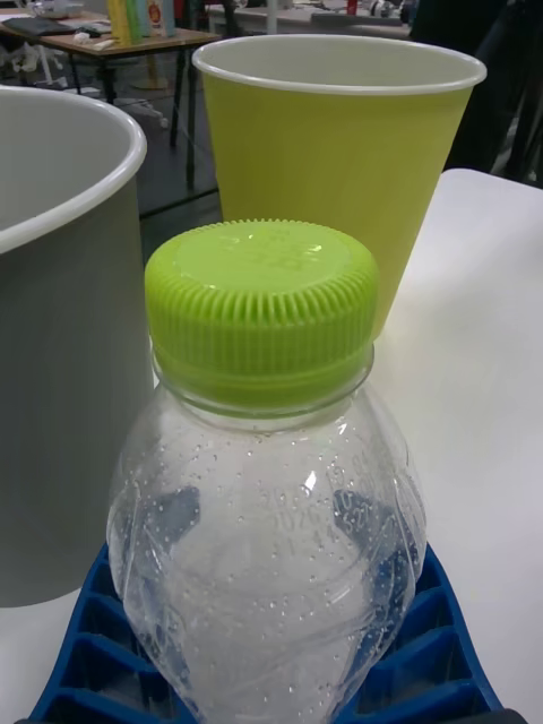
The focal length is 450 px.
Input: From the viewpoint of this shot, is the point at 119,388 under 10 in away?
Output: Yes.
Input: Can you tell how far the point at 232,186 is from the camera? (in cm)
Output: 33.8 cm.
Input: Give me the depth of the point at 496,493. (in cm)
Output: 32.5 cm.
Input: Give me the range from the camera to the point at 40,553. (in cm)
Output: 22.7 cm.
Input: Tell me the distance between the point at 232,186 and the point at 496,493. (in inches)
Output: 11.9 in.
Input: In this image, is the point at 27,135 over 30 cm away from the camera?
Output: No.
